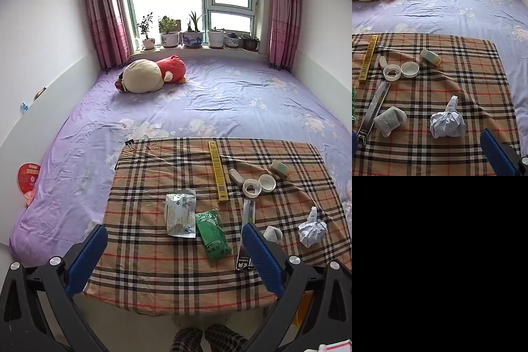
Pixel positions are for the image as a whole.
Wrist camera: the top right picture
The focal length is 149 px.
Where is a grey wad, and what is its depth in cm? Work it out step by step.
Pixel: (390, 120)
Edge pixels: (378, 129), (401, 110)
Apparent size = √((401 - 378)² + (129 - 110)²) = 30 px
Real size ≈ 5.4 cm
Depth = focal length · real size / apparent size = 149 · 5.4 / 30 = 26.8 cm
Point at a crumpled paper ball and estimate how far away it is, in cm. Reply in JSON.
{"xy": [446, 123], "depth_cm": 23.0}
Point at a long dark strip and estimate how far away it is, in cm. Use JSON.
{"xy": [375, 108], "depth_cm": 28.5}
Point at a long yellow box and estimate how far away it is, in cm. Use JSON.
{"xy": [368, 58], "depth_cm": 34.2}
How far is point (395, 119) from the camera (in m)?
0.258
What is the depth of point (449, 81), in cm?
31.3
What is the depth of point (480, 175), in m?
0.216
